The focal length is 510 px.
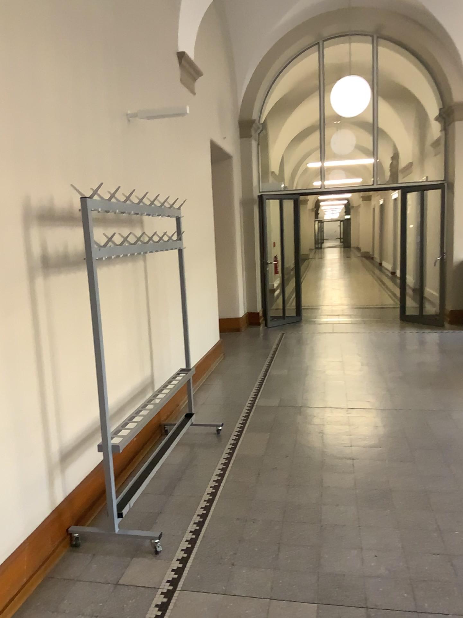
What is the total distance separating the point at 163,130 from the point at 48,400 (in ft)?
9.14

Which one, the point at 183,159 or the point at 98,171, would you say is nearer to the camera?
the point at 98,171

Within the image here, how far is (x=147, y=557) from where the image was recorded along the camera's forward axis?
251 centimetres

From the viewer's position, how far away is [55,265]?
266cm

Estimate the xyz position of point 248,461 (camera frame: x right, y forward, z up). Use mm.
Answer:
(115, 3520, -1041)

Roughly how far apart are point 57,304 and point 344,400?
111 inches

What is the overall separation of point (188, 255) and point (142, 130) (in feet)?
4.48

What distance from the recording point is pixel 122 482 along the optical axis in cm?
320

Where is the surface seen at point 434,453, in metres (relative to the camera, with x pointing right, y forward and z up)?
(1.37, 3.47, -0.98)

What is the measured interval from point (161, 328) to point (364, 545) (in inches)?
91.2

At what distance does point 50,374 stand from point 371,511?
6.12ft

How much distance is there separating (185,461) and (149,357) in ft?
2.80

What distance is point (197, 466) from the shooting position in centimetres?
347

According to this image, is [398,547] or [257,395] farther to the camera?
[257,395]

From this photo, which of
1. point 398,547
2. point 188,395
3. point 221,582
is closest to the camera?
point 221,582

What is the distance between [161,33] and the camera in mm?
4389

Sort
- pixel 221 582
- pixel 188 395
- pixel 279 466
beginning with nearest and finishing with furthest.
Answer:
1. pixel 221 582
2. pixel 279 466
3. pixel 188 395

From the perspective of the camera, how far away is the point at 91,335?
2.45m

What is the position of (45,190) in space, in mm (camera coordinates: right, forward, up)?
(-926, 2541, 589)

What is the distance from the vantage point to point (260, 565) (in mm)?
2425

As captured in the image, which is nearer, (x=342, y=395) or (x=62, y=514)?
(x=62, y=514)

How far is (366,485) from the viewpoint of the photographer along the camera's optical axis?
3.11m

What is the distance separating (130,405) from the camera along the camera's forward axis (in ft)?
11.8
